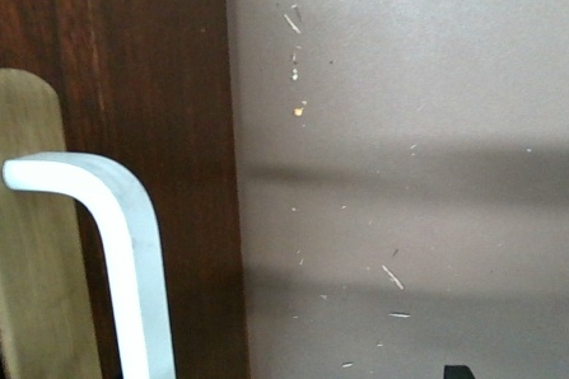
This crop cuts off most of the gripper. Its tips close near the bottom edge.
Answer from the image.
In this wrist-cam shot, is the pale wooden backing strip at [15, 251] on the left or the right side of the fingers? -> Left!
